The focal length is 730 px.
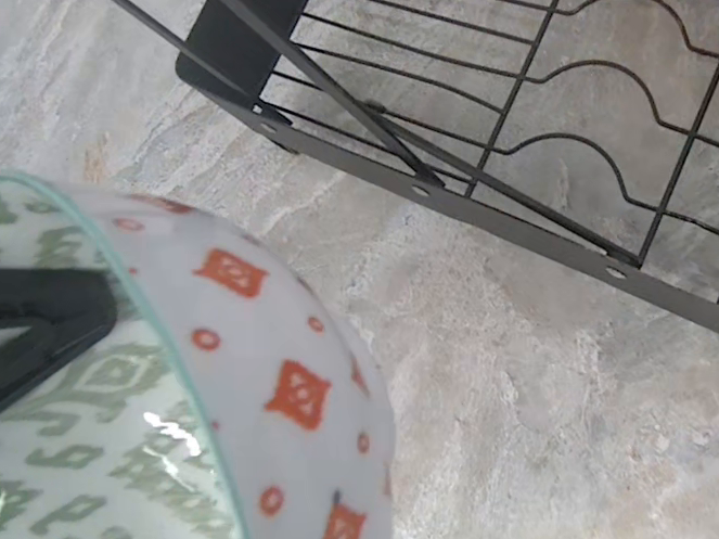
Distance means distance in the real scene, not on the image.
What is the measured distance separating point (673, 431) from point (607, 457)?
0.031m

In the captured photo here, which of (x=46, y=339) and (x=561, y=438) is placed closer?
(x=46, y=339)

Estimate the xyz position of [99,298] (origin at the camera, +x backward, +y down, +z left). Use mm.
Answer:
(-195, 7, 56)

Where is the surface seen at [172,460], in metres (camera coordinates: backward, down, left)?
(-0.193, 0.043, 0.041)

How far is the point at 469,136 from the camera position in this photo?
0.378 metres

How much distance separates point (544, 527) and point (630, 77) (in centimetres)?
20.1

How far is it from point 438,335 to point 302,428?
23.9 centimetres

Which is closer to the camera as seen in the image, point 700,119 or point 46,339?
point 46,339

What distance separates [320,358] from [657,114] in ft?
0.806

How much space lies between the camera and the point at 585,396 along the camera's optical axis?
0.310 meters

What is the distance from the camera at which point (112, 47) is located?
55.5 centimetres

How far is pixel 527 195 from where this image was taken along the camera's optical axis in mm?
322

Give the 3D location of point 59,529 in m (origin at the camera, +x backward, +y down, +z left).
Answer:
(-0.190, 0.055, 0.063)

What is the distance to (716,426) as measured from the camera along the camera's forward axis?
274mm

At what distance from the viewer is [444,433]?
1.129 feet

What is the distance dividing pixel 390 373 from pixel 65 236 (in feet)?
0.668

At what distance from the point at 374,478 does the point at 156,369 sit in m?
0.079

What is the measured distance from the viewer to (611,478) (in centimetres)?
29.4

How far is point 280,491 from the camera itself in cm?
11.9

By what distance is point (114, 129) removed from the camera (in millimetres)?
529
